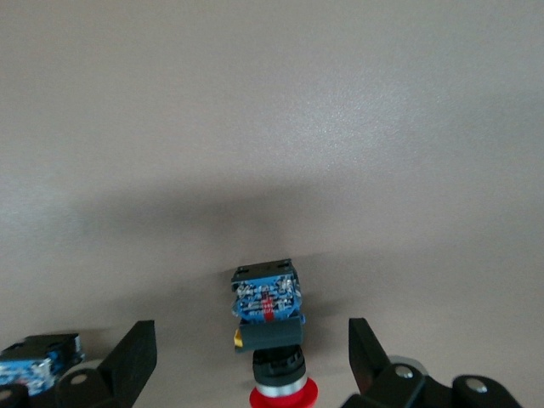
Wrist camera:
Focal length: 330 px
From the lens, the spot at pixel (460,210) is about 19.3 cm away.
The depth of the spot at pixel (130,210) is 19.7 cm.
Relative to the camera, the spot at pixel (512,156) sits at a depth of 18.9 cm.
